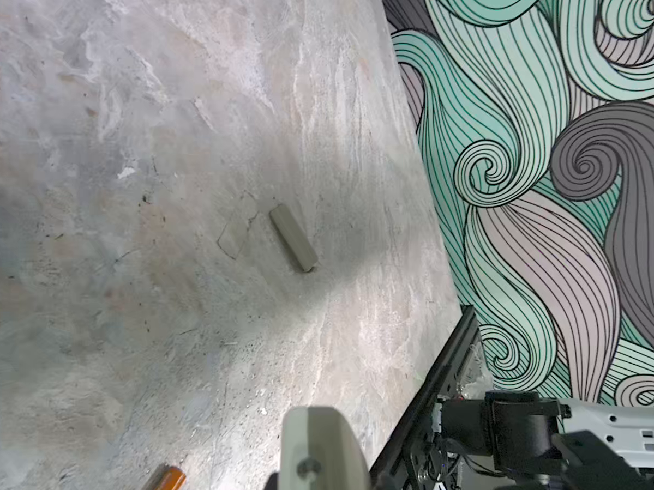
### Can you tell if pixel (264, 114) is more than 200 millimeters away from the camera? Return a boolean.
True

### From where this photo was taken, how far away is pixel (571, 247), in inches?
That's 25 inches.

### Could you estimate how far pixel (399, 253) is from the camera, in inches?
Close to 20 inches.

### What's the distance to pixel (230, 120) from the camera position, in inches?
Maybe 12 inches.

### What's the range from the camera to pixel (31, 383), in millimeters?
156 millimeters from the camera.

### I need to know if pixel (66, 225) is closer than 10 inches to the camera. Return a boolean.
True

